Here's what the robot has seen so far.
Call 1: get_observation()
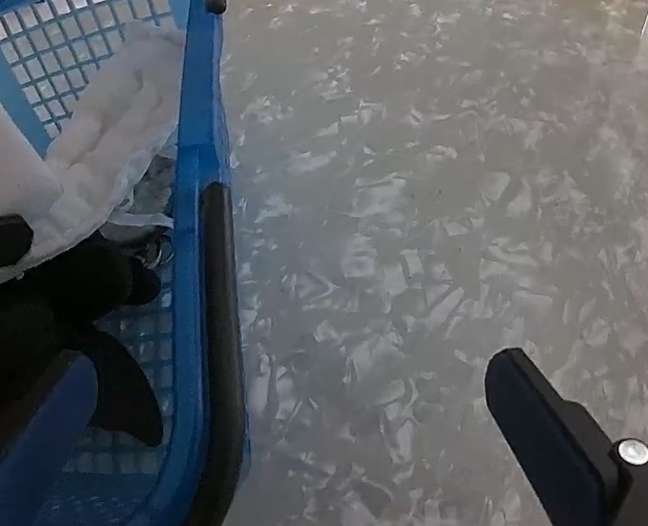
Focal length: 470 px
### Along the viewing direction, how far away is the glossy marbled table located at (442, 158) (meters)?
0.263 m

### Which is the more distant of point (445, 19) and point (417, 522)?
Point (445, 19)

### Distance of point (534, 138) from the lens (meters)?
0.267 m

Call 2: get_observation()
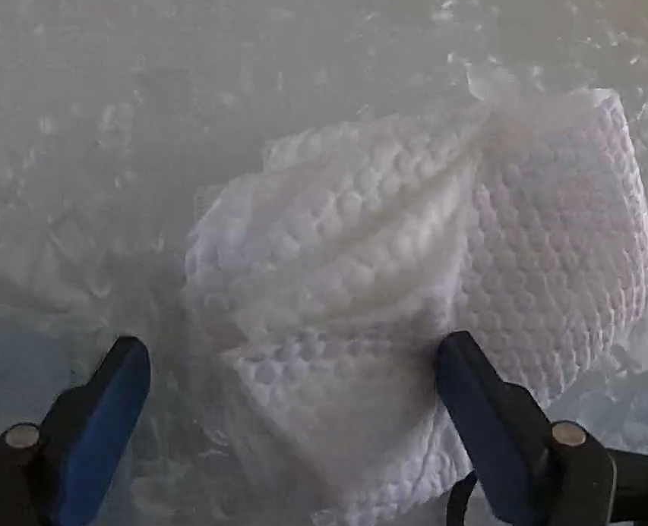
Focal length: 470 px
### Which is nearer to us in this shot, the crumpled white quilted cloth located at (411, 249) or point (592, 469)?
Point (592, 469)

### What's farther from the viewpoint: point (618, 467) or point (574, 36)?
Point (574, 36)

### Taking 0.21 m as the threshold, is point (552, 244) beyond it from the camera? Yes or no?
No

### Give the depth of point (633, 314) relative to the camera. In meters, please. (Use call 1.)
0.208 m

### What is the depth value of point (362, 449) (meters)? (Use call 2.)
0.106 m

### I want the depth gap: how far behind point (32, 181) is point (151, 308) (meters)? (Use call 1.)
0.093 m

